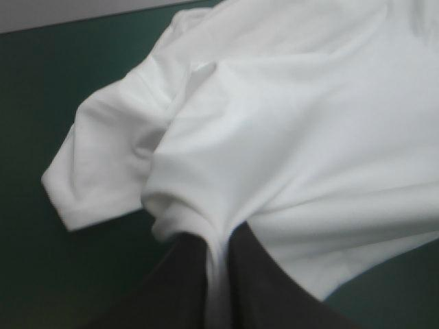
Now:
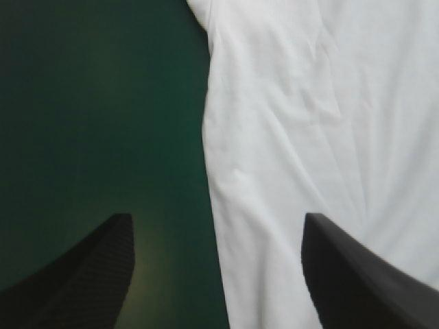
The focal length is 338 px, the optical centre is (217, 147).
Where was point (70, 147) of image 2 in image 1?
out of view
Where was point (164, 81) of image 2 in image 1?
out of view
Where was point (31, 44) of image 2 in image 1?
out of view
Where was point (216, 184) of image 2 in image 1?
out of view
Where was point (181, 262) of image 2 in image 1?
out of view
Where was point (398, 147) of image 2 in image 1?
out of view
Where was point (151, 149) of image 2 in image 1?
out of view
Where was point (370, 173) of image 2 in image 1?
out of view
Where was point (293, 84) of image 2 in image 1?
out of view
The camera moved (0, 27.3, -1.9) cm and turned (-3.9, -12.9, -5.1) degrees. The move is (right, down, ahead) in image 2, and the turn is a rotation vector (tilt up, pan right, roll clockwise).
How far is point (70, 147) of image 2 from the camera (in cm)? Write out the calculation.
In image 1: out of view, so can't triangulate
Estimated depth ≈ 31.7 cm
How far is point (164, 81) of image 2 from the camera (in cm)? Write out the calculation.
In image 1: out of view, so can't triangulate
Estimated depth ≈ 31.5 cm
